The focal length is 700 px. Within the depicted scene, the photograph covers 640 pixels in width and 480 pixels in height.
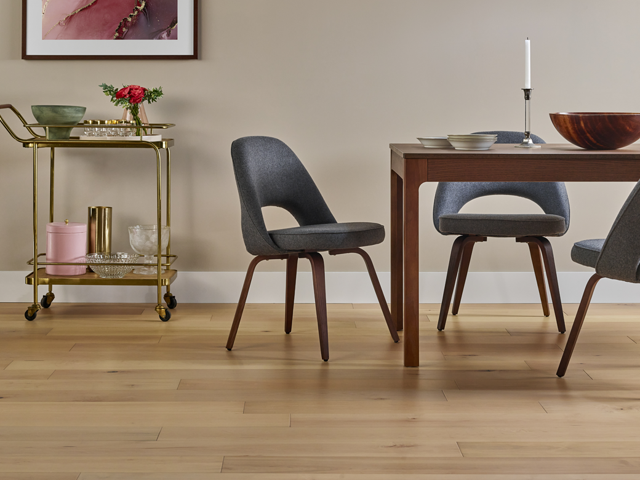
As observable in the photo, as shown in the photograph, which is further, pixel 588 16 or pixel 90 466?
pixel 588 16

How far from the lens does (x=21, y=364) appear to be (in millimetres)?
2387

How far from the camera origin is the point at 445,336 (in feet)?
8.96

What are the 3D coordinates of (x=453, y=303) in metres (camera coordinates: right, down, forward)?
(0.58, 0.27, 3.04)

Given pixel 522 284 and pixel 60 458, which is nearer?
pixel 60 458

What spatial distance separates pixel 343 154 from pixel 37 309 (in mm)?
1488

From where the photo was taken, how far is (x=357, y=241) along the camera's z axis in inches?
96.0

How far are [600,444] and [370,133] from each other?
1894 millimetres

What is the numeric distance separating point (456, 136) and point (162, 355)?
1.26m

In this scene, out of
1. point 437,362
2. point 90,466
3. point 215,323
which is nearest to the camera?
point 90,466

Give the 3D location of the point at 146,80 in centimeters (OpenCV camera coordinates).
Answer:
(-79, -72, 323)

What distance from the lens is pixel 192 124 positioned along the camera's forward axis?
326 centimetres

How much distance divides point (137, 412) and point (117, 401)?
0.12 meters

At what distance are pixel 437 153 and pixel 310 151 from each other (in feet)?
3.92

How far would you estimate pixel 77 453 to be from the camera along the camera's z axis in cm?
167

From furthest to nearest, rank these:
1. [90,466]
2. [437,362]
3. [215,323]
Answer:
[215,323]
[437,362]
[90,466]

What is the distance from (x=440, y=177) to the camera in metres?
2.17

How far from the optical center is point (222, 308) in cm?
321

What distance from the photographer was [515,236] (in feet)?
8.68

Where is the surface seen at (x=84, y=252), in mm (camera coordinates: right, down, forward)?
(-1041, 56, 3147)

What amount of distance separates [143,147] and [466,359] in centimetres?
156

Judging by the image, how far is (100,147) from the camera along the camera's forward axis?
295cm

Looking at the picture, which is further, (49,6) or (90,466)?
(49,6)
